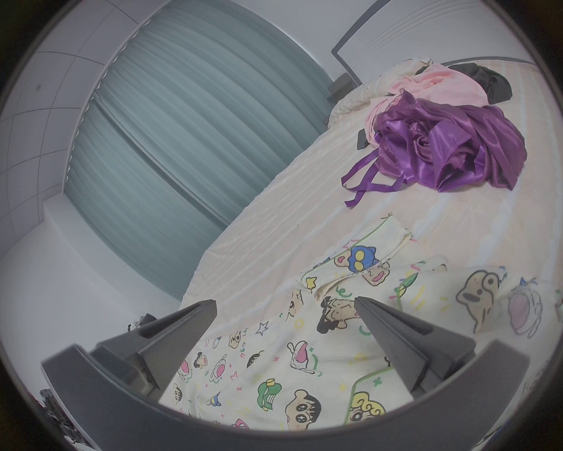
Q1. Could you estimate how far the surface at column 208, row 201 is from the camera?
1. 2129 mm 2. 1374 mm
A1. 2.

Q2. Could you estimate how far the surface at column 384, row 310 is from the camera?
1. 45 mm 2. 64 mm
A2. 2.

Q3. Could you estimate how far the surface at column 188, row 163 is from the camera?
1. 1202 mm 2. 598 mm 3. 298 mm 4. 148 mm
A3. 1.

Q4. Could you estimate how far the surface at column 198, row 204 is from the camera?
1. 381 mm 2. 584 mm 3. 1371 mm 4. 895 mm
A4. 3.

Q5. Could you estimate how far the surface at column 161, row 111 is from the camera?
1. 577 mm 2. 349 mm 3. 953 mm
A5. 3.

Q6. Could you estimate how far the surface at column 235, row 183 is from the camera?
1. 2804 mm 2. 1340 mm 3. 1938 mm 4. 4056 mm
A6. 2.

